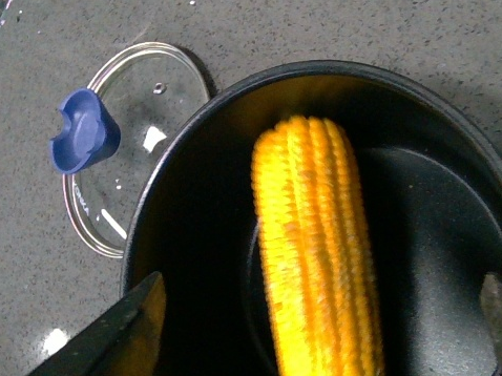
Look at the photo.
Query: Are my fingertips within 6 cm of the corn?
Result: no
